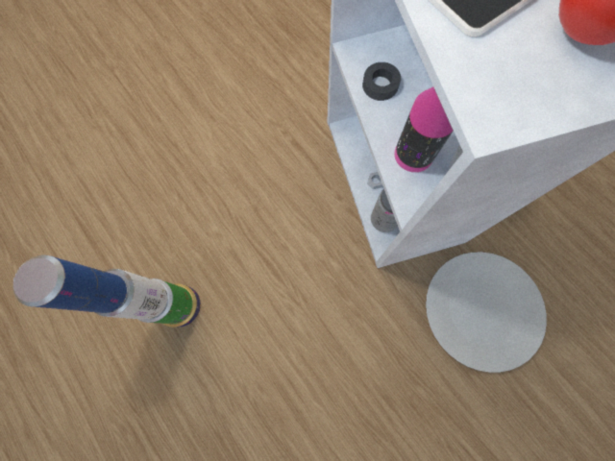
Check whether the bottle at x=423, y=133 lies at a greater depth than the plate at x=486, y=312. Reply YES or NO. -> NO
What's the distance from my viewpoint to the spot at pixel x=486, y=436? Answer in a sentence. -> I'd estimate 66.8 cm.
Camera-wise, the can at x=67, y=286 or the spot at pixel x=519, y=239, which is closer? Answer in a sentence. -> It's the can at x=67, y=286.
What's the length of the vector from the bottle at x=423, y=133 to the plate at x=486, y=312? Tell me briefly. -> approx 45.6 cm
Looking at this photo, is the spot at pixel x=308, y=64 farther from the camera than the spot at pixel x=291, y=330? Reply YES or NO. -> YES
